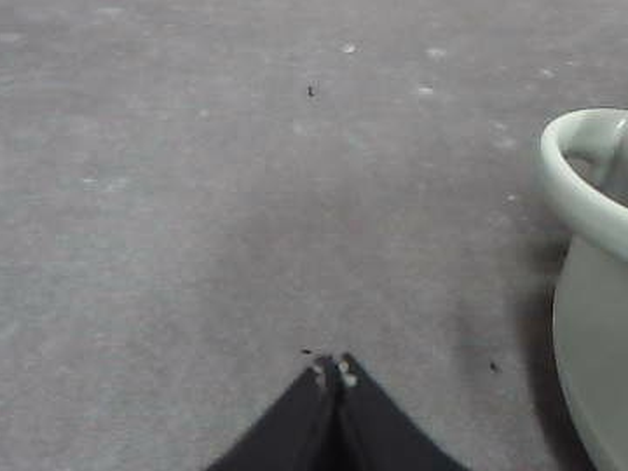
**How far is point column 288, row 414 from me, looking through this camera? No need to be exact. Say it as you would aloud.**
One hundred seven millimetres

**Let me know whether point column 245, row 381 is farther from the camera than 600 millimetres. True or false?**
False

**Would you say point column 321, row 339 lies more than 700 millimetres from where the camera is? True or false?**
False

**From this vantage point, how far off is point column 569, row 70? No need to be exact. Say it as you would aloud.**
Five hundred seventy-six millimetres

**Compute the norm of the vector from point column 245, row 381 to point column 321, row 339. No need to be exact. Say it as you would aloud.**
Thirty-eight millimetres

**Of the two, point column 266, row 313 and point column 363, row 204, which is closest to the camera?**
Point column 266, row 313

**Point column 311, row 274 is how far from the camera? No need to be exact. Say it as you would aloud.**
Three hundred fifty-three millimetres

